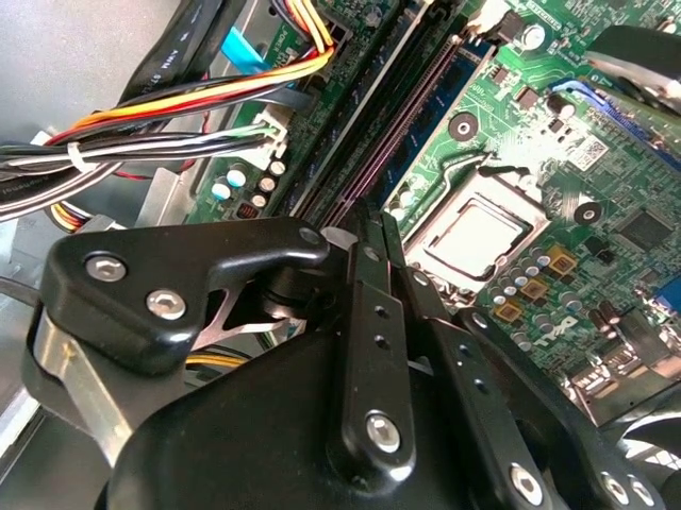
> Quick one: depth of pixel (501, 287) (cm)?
Roughly 21.2 cm.
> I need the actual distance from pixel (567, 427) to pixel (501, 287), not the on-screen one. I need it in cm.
I'd say 12.7 cm.
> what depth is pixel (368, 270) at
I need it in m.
About 0.116 m.
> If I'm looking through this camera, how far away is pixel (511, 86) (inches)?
The depth is 6.3 in.
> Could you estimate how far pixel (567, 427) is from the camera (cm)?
Close to 9.1 cm.
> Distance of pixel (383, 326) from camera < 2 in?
Nope.
